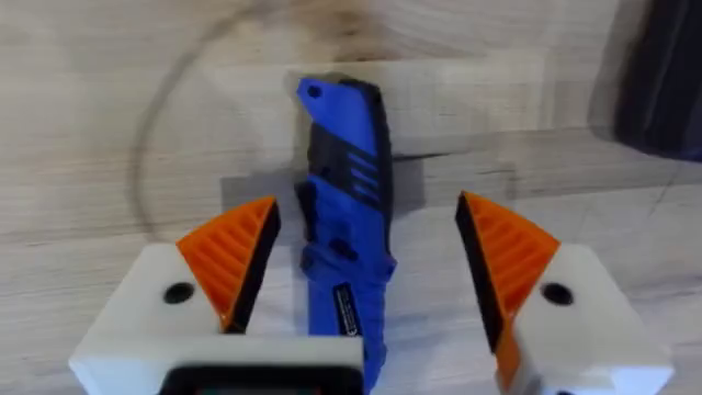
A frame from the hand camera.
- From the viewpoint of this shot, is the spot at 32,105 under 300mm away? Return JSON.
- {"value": true}
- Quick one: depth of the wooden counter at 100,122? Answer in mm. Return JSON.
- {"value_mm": 218}
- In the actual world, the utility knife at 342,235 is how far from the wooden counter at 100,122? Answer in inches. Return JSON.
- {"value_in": 5.7}
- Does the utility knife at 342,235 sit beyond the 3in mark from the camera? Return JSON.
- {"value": true}
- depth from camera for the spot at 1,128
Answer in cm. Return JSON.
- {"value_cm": 21.1}
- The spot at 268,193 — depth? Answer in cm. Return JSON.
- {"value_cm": 24.3}
